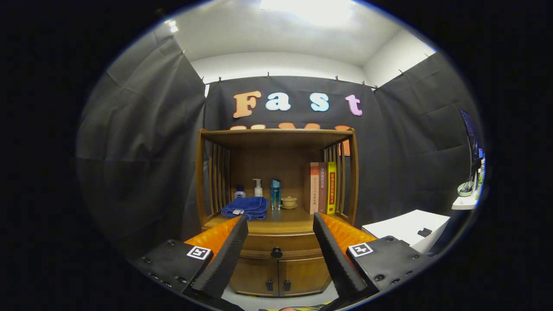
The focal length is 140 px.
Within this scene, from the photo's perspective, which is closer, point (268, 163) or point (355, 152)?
point (355, 152)

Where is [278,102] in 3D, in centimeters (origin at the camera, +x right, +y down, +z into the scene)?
(-2.3, -68.7, 131.9)

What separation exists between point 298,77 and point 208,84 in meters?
1.10

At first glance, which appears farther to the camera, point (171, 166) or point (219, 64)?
point (219, 64)

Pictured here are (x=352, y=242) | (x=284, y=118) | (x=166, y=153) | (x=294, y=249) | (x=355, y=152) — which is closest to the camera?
(x=352, y=242)

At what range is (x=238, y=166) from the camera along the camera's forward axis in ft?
2.68

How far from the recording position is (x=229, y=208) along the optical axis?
1.839ft

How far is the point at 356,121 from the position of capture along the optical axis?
4.432 feet

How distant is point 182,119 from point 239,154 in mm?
654

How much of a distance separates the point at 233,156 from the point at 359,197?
124.3 cm

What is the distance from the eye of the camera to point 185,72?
794 mm

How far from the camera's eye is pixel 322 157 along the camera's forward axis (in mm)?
848

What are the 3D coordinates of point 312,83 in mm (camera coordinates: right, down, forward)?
(377, -1059, 1402)

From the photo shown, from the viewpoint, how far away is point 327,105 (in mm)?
1348

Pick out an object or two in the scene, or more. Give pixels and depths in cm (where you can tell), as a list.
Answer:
- white box [408,229]
- small dark-capped bottle [239,192]: 75.9 cm
- white shelf [465,203]
- slatted wooden hutch [276,138]: 56.9 cm
- dark round knob [276,252]: 39.5 cm
- white pump bottle [258,187]: 77.5 cm

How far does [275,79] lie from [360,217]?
78.48 inches

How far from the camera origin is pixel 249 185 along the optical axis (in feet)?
2.65

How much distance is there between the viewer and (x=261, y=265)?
40.2 cm
